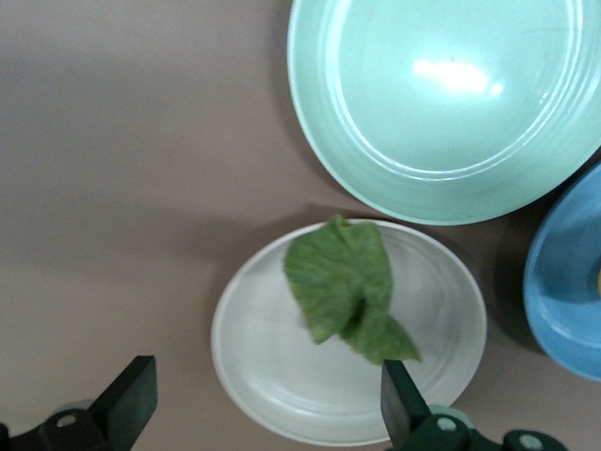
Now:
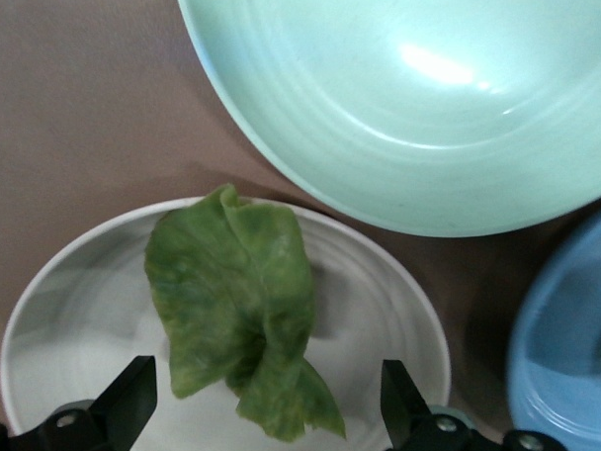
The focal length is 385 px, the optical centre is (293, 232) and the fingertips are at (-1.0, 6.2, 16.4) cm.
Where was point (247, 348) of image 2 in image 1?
[353, 310]
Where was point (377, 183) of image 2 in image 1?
[420, 199]
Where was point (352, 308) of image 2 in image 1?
[414, 276]
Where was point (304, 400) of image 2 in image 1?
[392, 340]
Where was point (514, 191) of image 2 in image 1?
[505, 189]
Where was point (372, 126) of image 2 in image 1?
[412, 165]
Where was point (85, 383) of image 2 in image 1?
[253, 345]
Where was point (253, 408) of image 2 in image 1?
[363, 345]
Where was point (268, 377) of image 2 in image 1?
[370, 323]
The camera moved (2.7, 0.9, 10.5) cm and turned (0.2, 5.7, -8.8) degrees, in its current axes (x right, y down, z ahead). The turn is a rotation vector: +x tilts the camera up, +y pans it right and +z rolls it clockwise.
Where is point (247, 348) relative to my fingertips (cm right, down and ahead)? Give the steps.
Same point in image 1: (353, 310)
Lens distortion: small
With the camera's turn undone = (353, 310) rotated by (-0.2, -5.7, 8.8) degrees = (302, 316)
Disparity in x = 302 − 247 = 55 px
Pixels from centre = 302 − 293 = 9 px
Depth = (focal length × move right − pixels from centre × move ahead) ÷ disparity = (385 × 2.7 − 9 × 10.5) ÷ 55 = (1039.5 − 94.5) ÷ 55 = 945 ÷ 55 = 17.2 cm
Right of the camera = (x − centre x) × depth ÷ focal length = (247 − 293) × 17.2 ÷ 385 = -2.1 cm
Down from the camera = (y − centre y) × depth ÷ focal length = (348 − 232) × 17.2 ÷ 385 = 5.2 cm
Offset = (right, down, depth) − fingertips = (-2.1, 5.2, 17.2) − (-1.0, 6.2, 16.4) = (-1.1, -1.0, 0.8) cm
Between the fingers? maybe
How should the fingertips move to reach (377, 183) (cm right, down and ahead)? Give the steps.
Same point in image 1: (420, 199)
Lens distortion: small
With the camera's turn undone = (420, 199) rotated by (-0.2, -5.7, 8.8) degrees = (382, 218)
Disparity in y = 218 − 183 = 35 px
Pixels from centre = 218 − 232 = -14 px
Depth = (focal length × move down − pixels from centre × move ahead) ÷ disparity = (385 × 0.9 − (-14) × 10.5) ÷ 35 = (346.5 − (-147)) ÷ 35 = 493.5 ÷ 35 = 14.1 cm
Right of the camera = (x − centre x) × depth ÷ focal length = (377 − 293) × 14.1 ÷ 385 = 3.1 cm
Down from the camera = (y − centre y) × depth ÷ focal length = (183 − 232) × 14.1 ÷ 385 = -1.8 cm
Offset = (right, down, depth) − fingertips = (3.1, -1.8, 14.1) − (-1.0, 6.2, 16.4) = (4.1, -8.0, -2.3) cm
Between the fingers? no
